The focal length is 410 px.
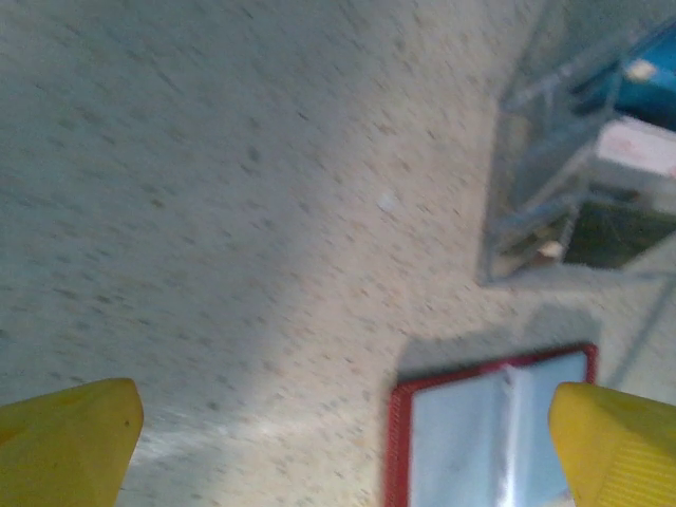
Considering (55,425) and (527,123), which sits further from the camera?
(527,123)

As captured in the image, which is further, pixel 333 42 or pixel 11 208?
pixel 333 42

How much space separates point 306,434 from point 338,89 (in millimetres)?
157

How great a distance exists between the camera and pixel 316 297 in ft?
0.606

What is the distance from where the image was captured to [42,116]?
0.135 m

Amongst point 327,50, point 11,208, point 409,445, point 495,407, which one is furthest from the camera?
point 495,407

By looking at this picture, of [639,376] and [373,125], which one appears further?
[639,376]

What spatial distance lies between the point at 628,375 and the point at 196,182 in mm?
318

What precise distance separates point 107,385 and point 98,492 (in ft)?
0.067

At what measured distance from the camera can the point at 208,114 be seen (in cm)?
15.6

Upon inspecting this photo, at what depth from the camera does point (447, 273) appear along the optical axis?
21.3cm

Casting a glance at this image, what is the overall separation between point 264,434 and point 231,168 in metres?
0.117

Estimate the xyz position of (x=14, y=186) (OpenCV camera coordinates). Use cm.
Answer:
(-10.7, -2.2, 13.5)

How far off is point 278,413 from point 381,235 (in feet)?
0.309

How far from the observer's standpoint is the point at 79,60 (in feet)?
0.451

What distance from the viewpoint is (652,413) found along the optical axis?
7.4 cm

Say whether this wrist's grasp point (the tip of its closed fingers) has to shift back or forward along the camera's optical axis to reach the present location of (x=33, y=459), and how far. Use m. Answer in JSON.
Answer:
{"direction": "back", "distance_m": 0.029}

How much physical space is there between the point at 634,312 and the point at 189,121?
12.16 inches

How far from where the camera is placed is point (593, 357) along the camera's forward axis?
26.5 cm

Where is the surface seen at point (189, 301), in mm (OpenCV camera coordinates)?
(-59, 19, 163)

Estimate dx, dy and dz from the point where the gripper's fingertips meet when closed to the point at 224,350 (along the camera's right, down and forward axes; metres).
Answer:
(-0.048, 0.006, 0.078)

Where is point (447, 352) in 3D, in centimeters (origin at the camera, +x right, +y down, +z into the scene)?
(5.9, 5.3, 22.0)

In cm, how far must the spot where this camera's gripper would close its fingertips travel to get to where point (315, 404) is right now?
10.5

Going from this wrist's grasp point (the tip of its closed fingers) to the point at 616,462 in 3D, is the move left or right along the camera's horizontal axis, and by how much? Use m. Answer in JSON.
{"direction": "right", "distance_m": 0.048}

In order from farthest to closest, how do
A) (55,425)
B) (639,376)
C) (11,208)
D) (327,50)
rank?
(639,376)
(327,50)
(11,208)
(55,425)

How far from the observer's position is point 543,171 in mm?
192

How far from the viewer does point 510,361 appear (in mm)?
239
